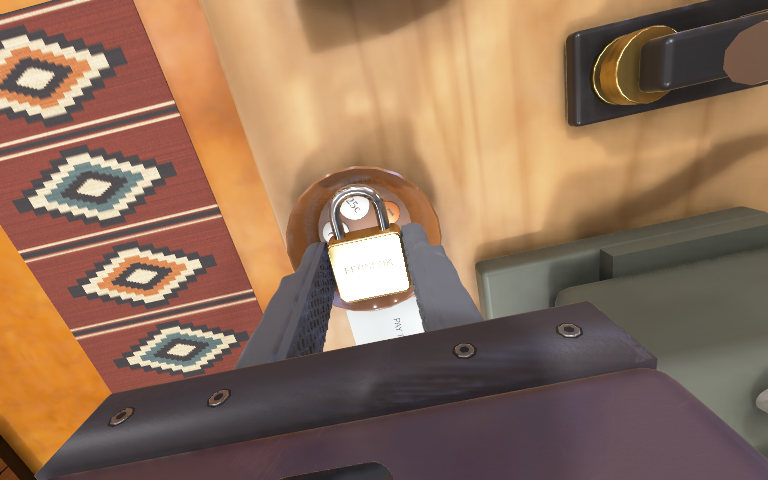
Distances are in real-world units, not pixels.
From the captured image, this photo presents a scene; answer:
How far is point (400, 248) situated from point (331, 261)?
36mm

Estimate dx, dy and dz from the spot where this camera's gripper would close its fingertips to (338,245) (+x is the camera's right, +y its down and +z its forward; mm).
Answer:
(-14, -4, -14)

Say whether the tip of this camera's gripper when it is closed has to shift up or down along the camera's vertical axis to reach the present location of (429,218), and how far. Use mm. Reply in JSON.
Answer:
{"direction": "up", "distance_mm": 22}

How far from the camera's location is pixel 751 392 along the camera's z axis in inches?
6.60

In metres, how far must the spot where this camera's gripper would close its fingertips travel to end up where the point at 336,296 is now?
0.085

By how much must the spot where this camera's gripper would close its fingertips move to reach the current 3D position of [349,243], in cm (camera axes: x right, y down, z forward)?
(-0.9, -0.5, -1.5)

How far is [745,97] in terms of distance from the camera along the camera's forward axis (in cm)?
24.6

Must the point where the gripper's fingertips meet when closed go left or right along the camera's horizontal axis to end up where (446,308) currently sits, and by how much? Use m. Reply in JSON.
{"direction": "right", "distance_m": 0.027}

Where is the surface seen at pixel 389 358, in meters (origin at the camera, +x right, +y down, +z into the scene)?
(0.001, 0.024, 0.069)

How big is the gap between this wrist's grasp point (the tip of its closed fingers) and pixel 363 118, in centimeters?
11.0

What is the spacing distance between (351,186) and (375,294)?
59mm

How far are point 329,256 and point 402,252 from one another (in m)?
0.038

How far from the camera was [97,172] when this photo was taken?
1.073 metres

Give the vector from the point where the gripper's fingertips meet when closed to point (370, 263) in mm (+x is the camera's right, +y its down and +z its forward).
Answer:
(2, 5, -10)

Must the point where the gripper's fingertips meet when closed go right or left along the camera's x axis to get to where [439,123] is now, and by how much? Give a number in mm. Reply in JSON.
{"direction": "right", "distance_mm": 49}

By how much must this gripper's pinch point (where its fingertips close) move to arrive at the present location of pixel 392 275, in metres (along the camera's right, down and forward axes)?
(0.013, 0.012, -0.007)

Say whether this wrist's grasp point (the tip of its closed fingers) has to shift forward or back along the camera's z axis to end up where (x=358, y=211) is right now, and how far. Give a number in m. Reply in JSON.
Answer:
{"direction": "forward", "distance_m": 0.074}

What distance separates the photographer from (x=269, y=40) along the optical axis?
223mm

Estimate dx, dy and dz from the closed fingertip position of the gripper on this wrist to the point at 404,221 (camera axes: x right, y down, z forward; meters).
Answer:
(0.025, -0.022, 0.081)

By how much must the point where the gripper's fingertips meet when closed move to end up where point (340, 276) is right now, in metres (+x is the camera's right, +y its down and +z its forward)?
(-0.014, 0.012, -0.008)
